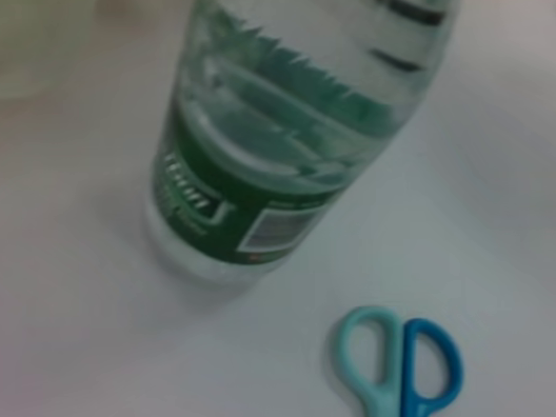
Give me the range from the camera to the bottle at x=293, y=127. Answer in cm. 14.9 centimetres
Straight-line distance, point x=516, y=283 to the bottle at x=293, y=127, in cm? 17.6 centimetres
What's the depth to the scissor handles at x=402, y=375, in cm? 24.3 centimetres
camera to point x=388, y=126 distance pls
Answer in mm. 159 millimetres
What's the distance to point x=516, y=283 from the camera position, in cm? 28.3 centimetres
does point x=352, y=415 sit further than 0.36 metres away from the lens no
